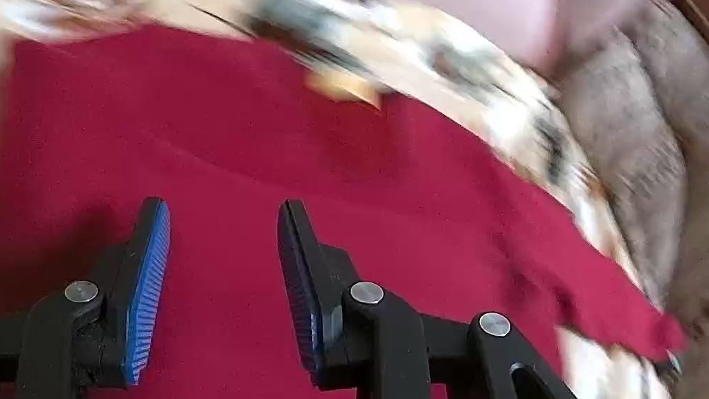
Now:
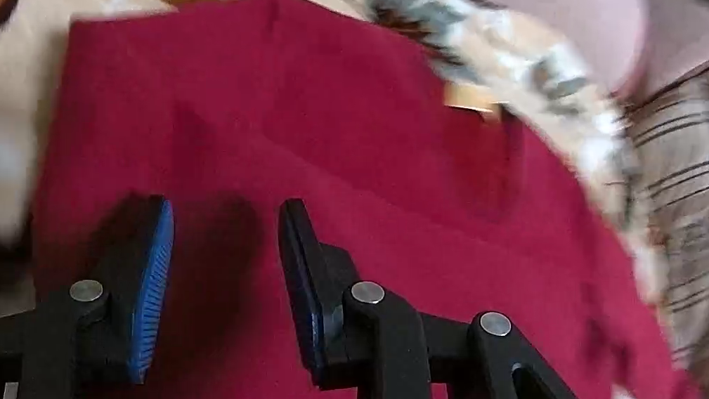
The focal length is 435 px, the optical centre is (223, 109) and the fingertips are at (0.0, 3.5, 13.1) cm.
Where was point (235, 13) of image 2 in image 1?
[114, 46]
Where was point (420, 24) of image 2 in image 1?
[298, 29]
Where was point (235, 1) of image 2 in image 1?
[115, 36]
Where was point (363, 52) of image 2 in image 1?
[225, 61]
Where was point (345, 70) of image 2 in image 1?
[211, 78]
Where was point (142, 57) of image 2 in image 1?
[48, 87]
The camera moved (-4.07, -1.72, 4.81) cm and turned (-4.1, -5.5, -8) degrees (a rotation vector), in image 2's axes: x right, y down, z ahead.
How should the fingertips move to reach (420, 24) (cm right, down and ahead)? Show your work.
Match in image 1: (298, 29)
Lens distortion: too large to triangulate
Depth by eye ≈ 29.8 cm
Right of the camera ≈ 14.8 cm
Down from the camera ≈ -6.4 cm
From the fingertips = (right, down, depth) − fingertips = (14.8, -6.4, 29.8) − (0.0, 3.5, 13.1) = (14.8, -9.9, 16.7) cm
If I closed now, would that point be between the fingertips? no
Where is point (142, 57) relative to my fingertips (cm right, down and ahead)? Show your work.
Match in image 1: (48, 87)
Lens distortion: too large to triangulate
Depth by eye ≈ 15.1 cm
Right of the camera = (x − centre x) × depth / focal length = (142 − 223) × 15.1 / 435 = -2.8 cm
Down from the camera = (y − centre y) × depth / focal length = (57 − 109) × 15.1 / 435 = -1.8 cm
From the fingertips = (right, down, depth) − fingertips = (-2.8, -1.8, 15.1) − (0.0, 3.5, 13.1) = (-2.8, -5.3, 2.0) cm
If I closed now, would that point be between the fingertips? no
